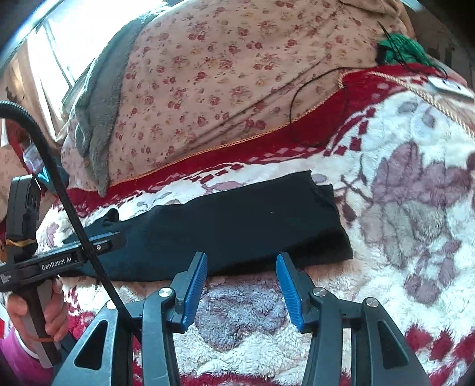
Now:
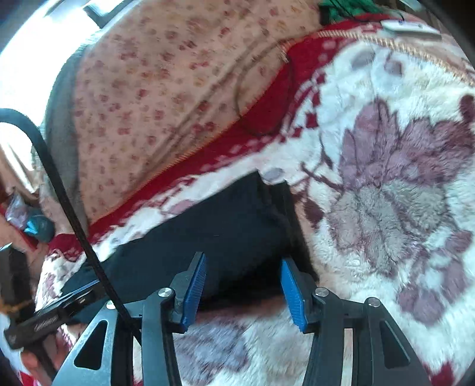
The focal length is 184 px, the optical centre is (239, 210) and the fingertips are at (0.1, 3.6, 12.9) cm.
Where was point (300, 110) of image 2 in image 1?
[347, 133]
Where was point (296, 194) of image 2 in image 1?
[336, 197]
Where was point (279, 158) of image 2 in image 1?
[323, 168]
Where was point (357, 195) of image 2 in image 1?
[383, 208]
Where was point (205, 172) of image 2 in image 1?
[252, 163]
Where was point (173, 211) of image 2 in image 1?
[219, 188]
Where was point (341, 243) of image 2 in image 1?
[367, 239]
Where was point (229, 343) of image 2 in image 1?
[268, 306]
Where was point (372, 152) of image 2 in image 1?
[400, 179]
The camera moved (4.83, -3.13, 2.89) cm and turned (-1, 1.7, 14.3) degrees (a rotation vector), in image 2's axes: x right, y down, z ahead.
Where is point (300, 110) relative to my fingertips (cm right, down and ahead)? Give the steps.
Same point in image 1: (347, 133)
Lens distortion: too large to triangulate
Estimated depth ≈ 21.8 cm
Right of the camera ≈ 8.5 cm
Down from the camera ≈ -13.9 cm
Offset = (right, down, depth) - fingertips = (8.5, -13.9, 21.8) - (0.1, 3.6, 12.9) = (8.4, -17.5, 8.9) cm
Would the fingertips close on that exact spot? no
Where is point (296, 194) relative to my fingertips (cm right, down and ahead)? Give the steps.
Same point in image 1: (336, 197)
Lens distortion: too large to triangulate
Estimated depth ≈ 17.4 cm
Right of the camera ≈ 5.6 cm
Down from the camera ≈ -1.5 cm
Offset = (right, down, depth) - fingertips = (5.6, -1.5, 17.4) - (0.1, 3.6, 12.9) = (5.5, -5.1, 4.5) cm
Would the fingertips close on that exact spot? no
